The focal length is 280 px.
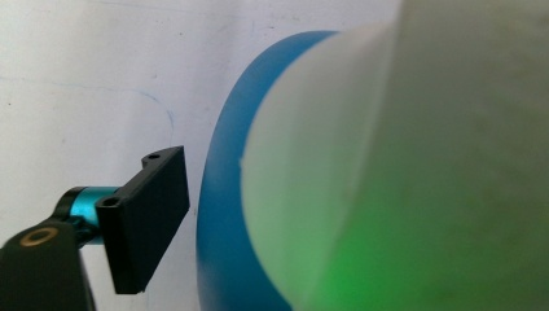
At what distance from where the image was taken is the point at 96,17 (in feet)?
0.742

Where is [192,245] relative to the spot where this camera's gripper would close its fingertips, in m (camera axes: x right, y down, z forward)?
(-0.070, 0.058, 0.091)

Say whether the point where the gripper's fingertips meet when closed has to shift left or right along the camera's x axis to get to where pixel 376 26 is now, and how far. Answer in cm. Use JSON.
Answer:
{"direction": "right", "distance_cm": 7.5}

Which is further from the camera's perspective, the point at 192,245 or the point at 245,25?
the point at 245,25

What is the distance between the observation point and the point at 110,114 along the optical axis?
21.5 centimetres

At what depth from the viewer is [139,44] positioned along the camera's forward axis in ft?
0.736

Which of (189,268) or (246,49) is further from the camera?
(246,49)

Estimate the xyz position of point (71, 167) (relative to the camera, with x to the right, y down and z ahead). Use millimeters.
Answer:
(-152, 9, 209)

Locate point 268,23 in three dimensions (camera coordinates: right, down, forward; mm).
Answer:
(-5, -108, 231)

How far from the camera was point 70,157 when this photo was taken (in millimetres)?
210

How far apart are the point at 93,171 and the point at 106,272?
7.4 cm

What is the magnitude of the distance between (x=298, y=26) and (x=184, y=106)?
0.114 metres

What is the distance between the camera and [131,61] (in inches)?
8.74

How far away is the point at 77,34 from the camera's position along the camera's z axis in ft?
0.734

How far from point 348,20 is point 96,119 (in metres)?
0.218

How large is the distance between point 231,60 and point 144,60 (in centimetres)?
6.9

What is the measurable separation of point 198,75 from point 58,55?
0.112 meters

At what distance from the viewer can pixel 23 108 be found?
21.4 centimetres

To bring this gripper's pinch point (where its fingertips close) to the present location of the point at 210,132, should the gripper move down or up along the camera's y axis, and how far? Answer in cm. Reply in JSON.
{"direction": "up", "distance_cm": 2.5}

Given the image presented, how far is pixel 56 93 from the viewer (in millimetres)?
216

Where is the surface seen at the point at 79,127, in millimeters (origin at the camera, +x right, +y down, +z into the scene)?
(-149, -21, 213)

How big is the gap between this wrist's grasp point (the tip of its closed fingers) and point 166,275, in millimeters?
146

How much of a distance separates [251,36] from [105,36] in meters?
0.117

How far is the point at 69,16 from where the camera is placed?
0.740ft
